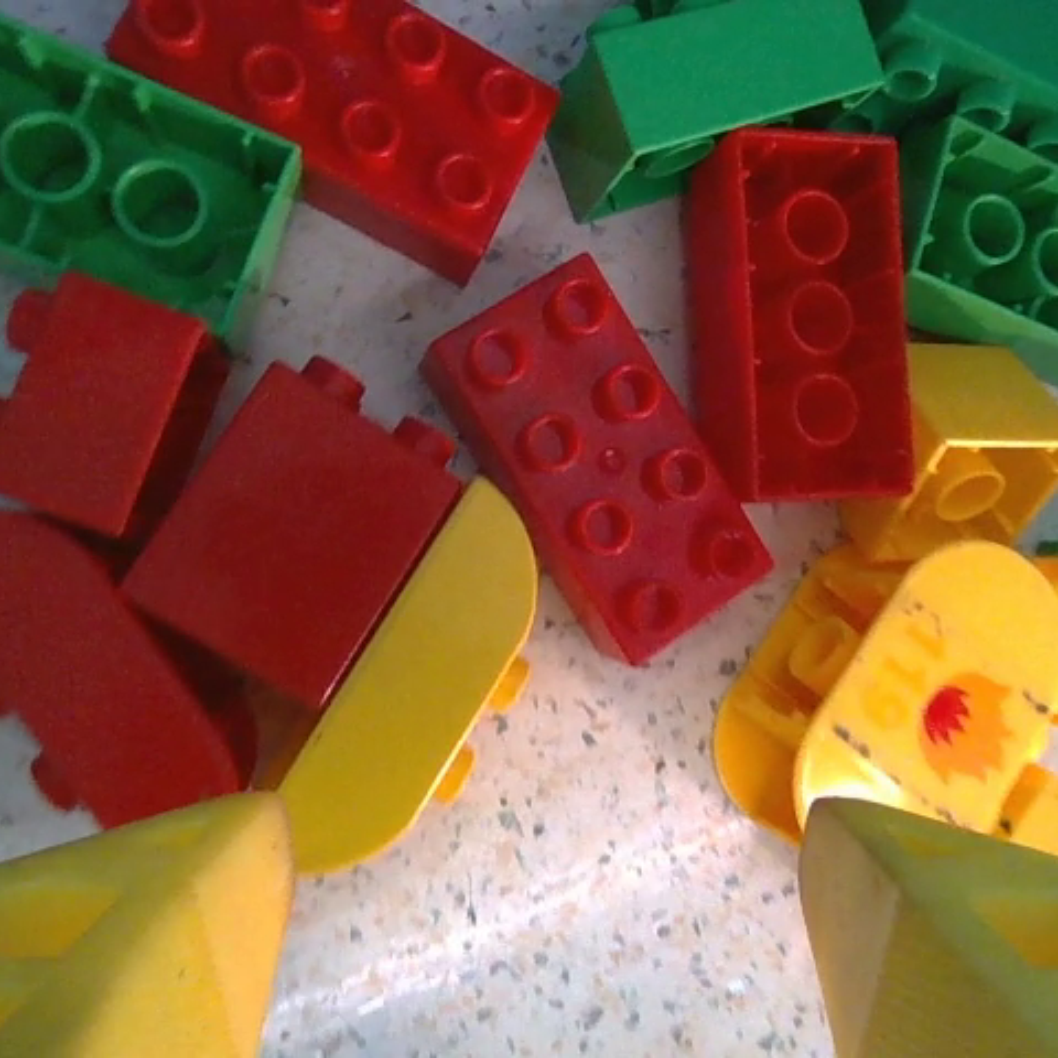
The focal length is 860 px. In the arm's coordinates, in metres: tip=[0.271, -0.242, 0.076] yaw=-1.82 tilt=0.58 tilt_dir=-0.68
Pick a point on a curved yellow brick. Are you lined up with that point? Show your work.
Curved yellow brick: pixel (413, 673)
Where the gripper would land: (477, 762)
Error right in the picture ~ -0.011 m
Error up in the picture ~ 0.015 m
Picture right, in the arm's axes = (cos(yaw), sin(yaw)) = (cos(-1.82), sin(-1.82)) = (-0.247, -0.969)
Picture up, in the arm's axes = (-sin(yaw), cos(yaw)) = (0.969, -0.247)
Move = error right * picture right + error up * picture up = -0.011 * (-0.247, -0.969) + 0.015 * (0.969, -0.247) = (0.017, 0.007) m
Goal = tip + move = (0.271, -0.242) + (0.017, 0.007) = (0.288, -0.235) m
Length of the move = sqrt(0.017**2 + 0.007**2) = 0.018 m
Lined up (within 0.02 m)? 0.018 < 0.02, so yes
